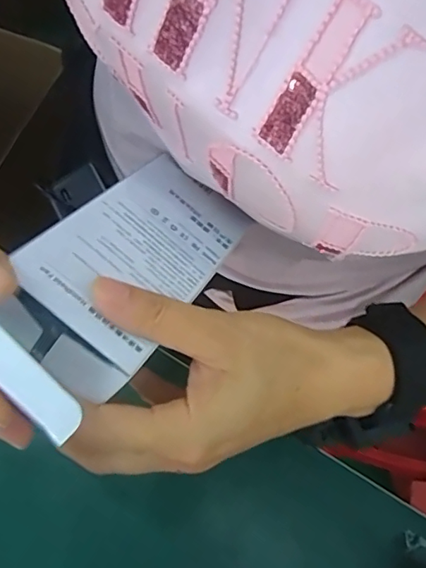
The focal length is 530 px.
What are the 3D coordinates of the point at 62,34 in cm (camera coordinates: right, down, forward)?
(-27.8, -46.1, 97.5)

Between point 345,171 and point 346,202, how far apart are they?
14 mm

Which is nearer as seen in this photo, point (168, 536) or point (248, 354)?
point (248, 354)

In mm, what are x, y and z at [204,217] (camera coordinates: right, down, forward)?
(-5, -39, 307)

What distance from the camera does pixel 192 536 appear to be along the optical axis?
51.4 cm

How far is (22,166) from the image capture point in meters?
0.936

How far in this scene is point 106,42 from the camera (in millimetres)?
213

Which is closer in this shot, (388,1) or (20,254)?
(388,1)

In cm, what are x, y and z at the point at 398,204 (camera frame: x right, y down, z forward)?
(6.5, -2.8, 18.9)

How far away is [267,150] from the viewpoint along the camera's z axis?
0.632 ft

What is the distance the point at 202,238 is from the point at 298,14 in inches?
5.55

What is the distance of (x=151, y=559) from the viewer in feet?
1.664

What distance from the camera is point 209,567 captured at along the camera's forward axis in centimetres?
50.2

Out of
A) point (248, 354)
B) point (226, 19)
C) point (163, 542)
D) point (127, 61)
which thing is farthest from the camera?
point (163, 542)

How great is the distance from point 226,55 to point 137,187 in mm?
118

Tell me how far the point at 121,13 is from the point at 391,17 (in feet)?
0.313

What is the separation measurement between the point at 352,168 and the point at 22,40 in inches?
35.69

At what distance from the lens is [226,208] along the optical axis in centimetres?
32.4

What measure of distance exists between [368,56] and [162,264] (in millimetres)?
138

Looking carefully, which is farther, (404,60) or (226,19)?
(226,19)

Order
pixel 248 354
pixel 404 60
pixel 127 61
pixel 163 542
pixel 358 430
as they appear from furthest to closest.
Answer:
pixel 163 542, pixel 358 430, pixel 248 354, pixel 127 61, pixel 404 60

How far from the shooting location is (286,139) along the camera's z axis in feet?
0.611

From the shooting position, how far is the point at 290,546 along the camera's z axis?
0.513m
